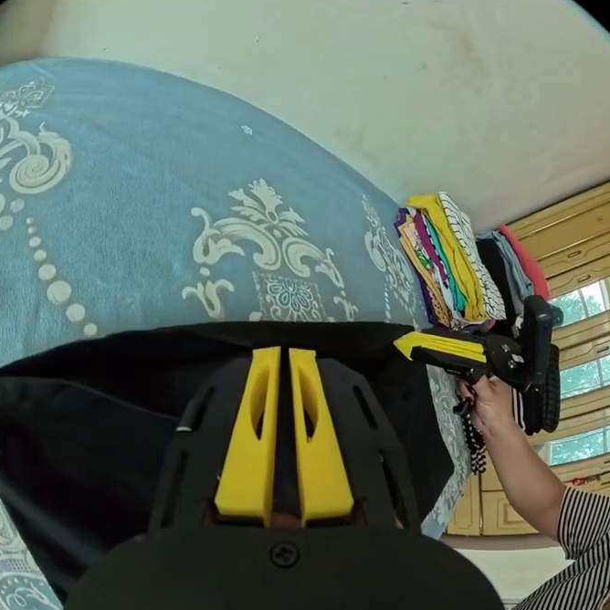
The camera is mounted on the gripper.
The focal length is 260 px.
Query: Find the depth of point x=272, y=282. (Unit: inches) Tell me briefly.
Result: Roughly 17.4 inches from the viewpoint.
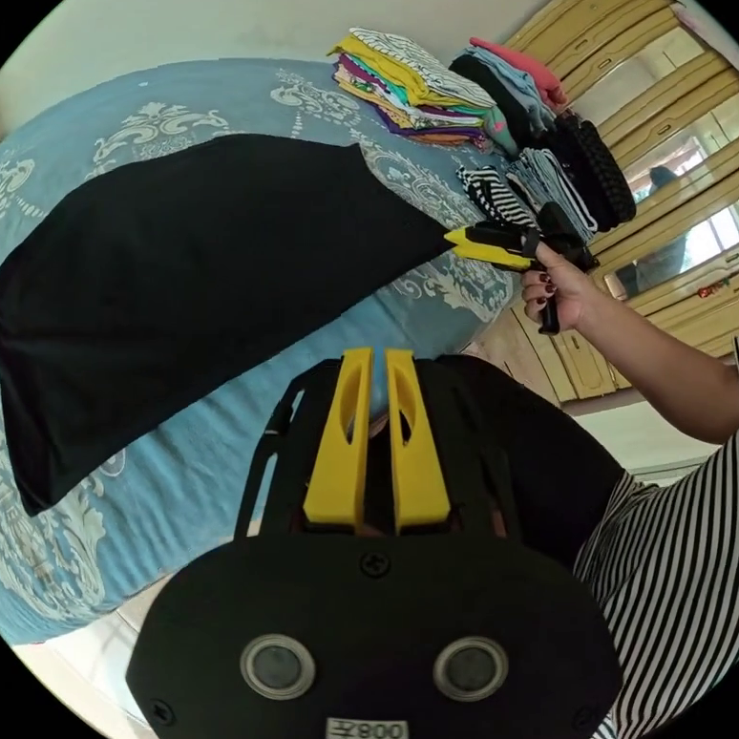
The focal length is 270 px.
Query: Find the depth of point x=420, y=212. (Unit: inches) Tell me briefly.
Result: Roughly 23.4 inches from the viewpoint.
